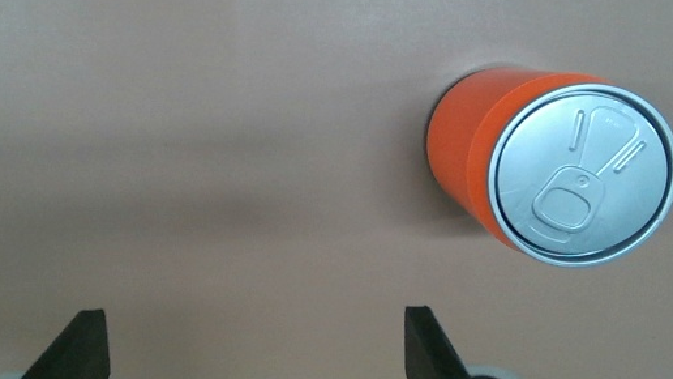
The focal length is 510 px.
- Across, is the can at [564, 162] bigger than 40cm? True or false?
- false
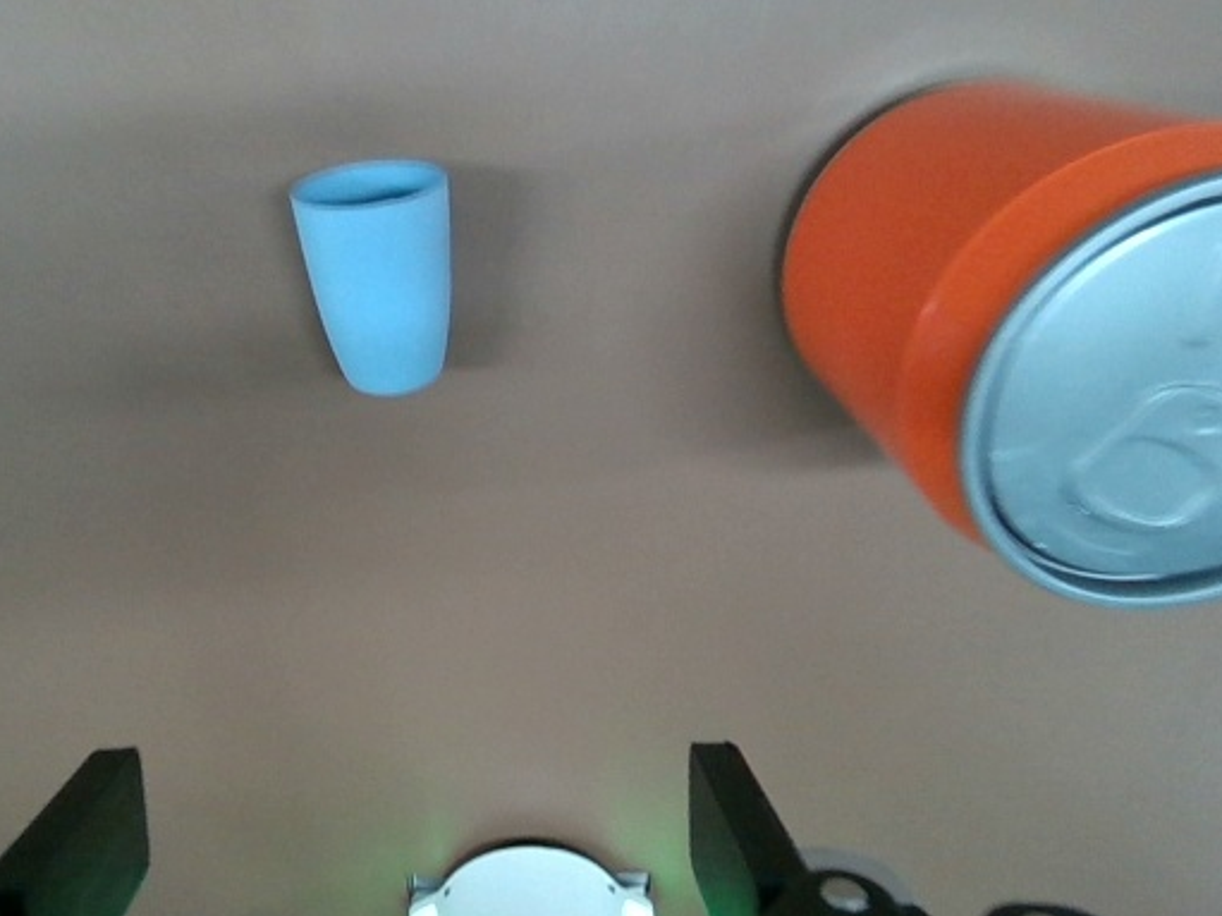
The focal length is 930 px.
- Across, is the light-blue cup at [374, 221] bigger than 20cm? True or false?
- false
